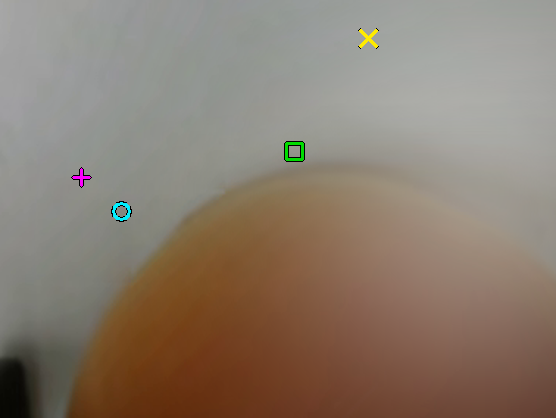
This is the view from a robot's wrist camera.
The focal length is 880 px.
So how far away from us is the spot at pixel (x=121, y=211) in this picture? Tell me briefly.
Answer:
Roughly 11.7cm.
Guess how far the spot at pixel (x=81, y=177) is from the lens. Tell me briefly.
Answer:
About 11.5cm from the camera.
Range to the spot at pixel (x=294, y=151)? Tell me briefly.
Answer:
It's roughly 11.7cm from the lens.
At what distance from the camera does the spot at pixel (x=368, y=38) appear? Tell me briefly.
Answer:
Somewhere near 11.3cm.
